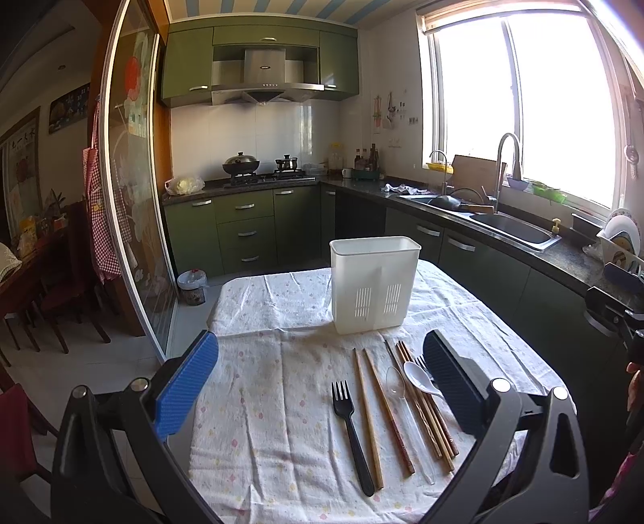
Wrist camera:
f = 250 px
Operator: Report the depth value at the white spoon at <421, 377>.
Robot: approx. 31.4 centimeters
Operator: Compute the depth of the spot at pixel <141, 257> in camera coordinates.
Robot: approx. 109.3 centimeters
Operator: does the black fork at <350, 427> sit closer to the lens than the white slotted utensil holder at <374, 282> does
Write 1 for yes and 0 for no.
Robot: 1
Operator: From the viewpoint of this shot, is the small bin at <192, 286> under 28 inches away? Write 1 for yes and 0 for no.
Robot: 0
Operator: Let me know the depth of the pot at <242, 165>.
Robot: approx. 184.2 centimeters
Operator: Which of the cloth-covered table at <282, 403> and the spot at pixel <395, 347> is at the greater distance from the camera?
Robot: the spot at pixel <395, 347>
